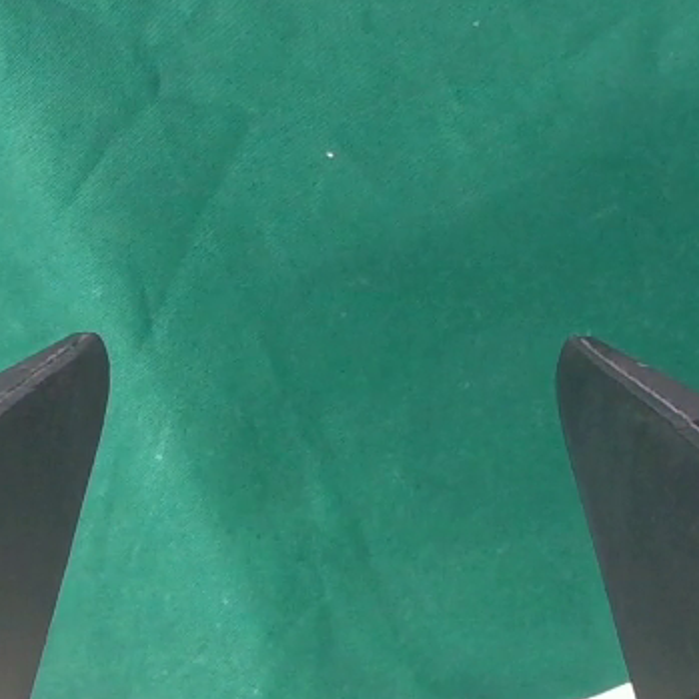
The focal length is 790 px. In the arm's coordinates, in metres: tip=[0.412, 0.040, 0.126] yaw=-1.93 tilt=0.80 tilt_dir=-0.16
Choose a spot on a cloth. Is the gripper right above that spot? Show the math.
Cloth: pixel (477, 65)
Going straight down, the gripper lands at: (392, 266)
Gap right in the picture ≈ 0.027 m
Gap up in the picture ≈ 0.067 m
Picture right, in the arm's axes = (cos(yaw), sin(yaw)) = (cos(-1.93), sin(-1.93)) = (-0.352, -0.936)
Picture up, in the arm's axes = (-sin(yaw), cos(yaw)) = (0.936, -0.352)
Move = gap right × picture right + gap up × picture up = 0.027 × (-0.352, -0.936) + 0.067 × (0.936, -0.352) = (0.053, -0.049) m
Goal = tip + move = (0.412, 0.040) + (0.053, -0.049) = (0.465, -0.009) m
Distance to move = √(0.053² + (-0.049)²) = 0.072 m
Lined up (within 0.02 m)? 0.072 ≥ 0.02, so no
